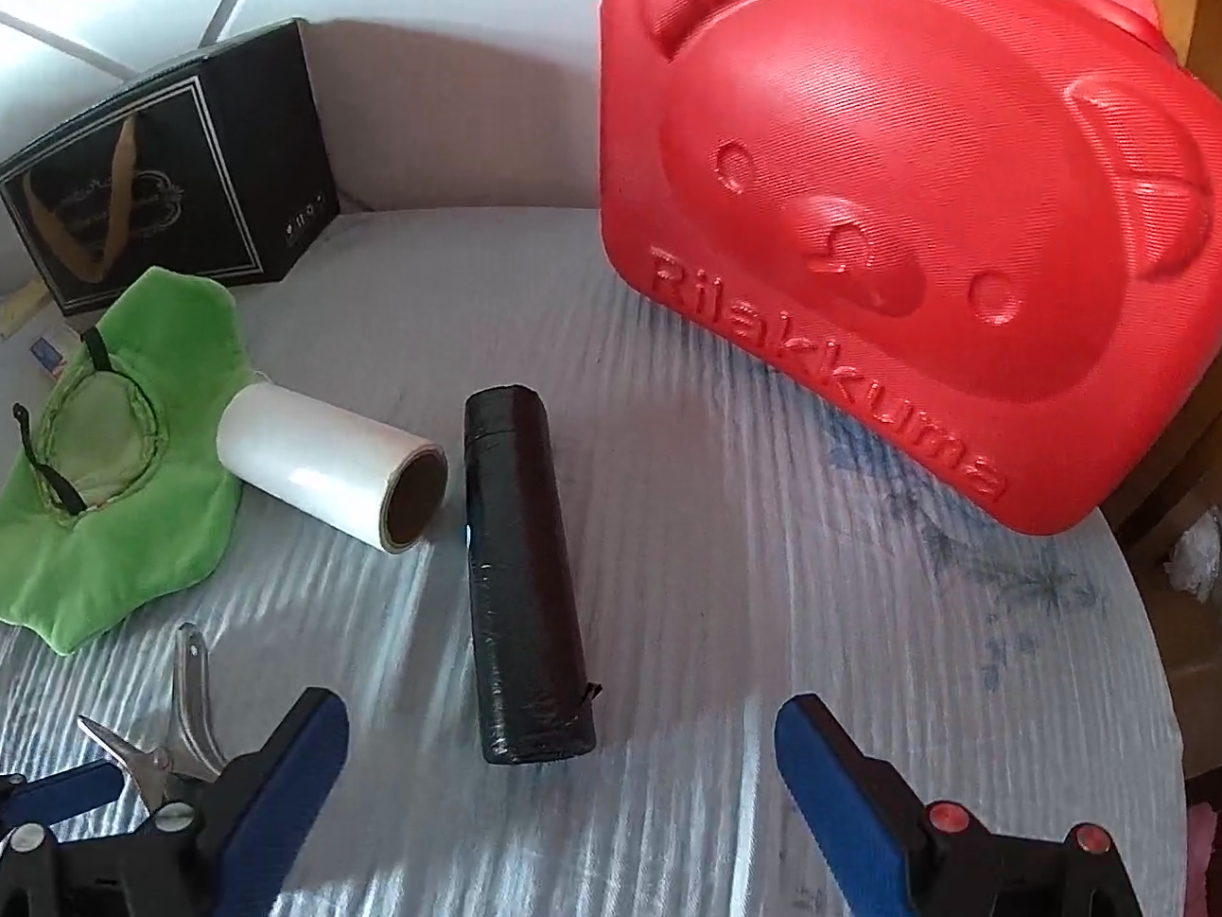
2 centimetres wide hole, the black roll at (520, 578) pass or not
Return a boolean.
False

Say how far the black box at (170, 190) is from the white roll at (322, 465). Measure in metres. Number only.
0.275

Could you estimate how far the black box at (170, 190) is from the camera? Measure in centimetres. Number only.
27.4

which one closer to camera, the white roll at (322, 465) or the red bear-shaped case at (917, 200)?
red bear-shaped case

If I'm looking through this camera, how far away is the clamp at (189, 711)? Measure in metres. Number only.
0.190

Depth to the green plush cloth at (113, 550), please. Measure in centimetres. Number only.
21.2

